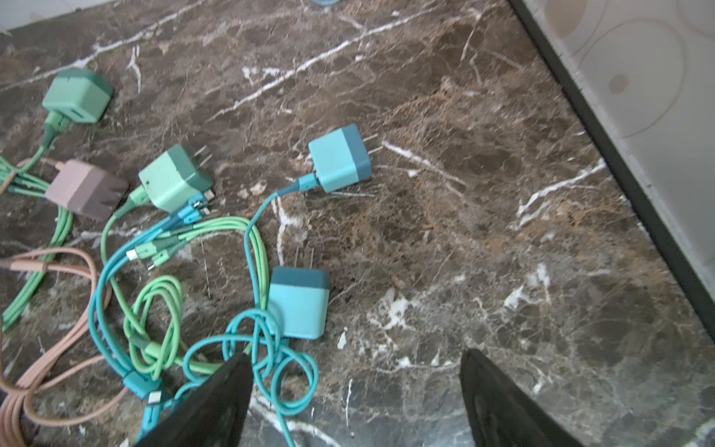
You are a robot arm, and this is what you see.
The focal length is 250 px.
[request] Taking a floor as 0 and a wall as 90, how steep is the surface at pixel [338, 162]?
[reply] 5 degrees
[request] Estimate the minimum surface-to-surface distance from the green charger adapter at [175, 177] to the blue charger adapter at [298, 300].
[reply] 102 mm
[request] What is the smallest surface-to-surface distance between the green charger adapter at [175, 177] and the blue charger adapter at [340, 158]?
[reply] 88 mm
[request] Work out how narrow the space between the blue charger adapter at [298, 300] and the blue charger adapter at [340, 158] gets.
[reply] 62 mm
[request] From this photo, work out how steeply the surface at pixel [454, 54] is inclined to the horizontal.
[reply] 0 degrees
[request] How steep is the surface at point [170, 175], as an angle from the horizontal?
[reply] 3 degrees
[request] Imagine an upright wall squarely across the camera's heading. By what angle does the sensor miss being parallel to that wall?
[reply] 73 degrees
